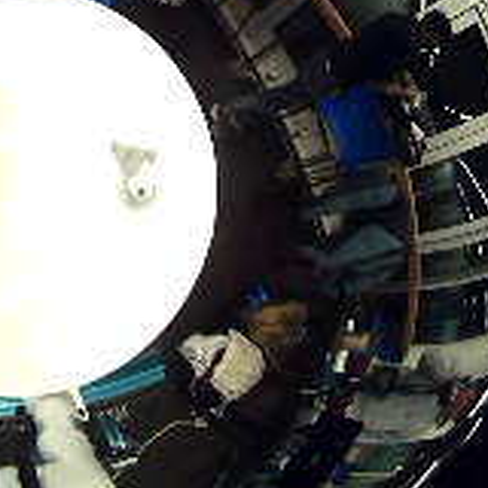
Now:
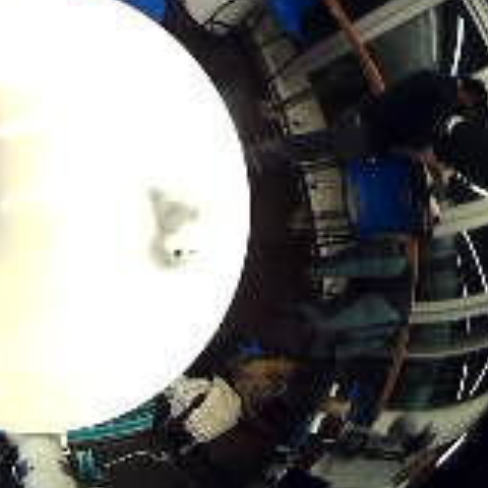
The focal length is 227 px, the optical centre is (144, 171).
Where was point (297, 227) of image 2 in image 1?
[285, 176]
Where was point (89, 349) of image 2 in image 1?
[81, 293]
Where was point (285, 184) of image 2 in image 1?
[266, 137]
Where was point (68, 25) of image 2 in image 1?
[18, 22]
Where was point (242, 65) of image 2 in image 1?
[205, 30]
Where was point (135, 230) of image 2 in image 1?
[103, 180]
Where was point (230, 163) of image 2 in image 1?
[183, 108]
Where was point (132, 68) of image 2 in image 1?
[80, 46]
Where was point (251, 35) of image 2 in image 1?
out of view
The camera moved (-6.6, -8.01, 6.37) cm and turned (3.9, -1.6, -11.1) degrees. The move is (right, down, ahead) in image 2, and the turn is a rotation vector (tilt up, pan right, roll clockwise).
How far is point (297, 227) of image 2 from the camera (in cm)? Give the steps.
Same point in image 1: (285, 176)
Lens distortion: too large to triangulate
Estimated depth ≈ 189.0 cm
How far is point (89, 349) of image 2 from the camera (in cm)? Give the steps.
Same point in image 1: (81, 293)
Lens distortion: too large to triangulate
Estimated depth ≈ 35.2 cm
